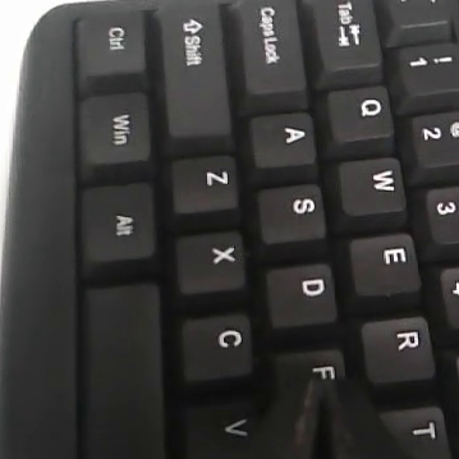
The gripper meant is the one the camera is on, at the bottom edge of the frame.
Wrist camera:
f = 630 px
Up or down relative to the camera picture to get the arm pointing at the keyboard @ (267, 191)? up
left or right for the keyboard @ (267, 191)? left
